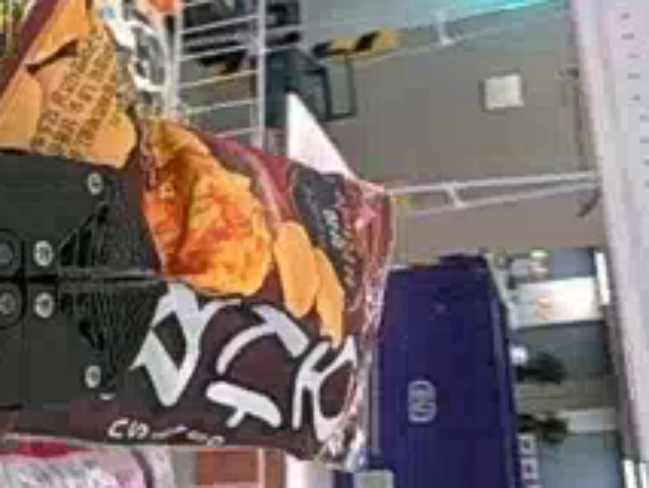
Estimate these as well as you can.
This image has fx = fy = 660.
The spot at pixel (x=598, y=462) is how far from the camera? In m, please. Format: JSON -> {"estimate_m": 7.59}
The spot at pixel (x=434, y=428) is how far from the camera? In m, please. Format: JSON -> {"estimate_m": 1.16}
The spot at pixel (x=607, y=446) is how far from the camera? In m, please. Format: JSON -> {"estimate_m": 7.58}
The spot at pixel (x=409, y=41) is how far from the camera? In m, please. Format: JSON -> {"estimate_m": 2.52}
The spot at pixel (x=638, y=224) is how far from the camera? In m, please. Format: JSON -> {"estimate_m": 0.43}
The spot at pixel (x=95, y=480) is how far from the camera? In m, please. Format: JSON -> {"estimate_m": 0.35}
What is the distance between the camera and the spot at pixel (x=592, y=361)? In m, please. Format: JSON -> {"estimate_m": 7.57}
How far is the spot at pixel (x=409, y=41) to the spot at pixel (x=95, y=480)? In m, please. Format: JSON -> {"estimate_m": 2.39}
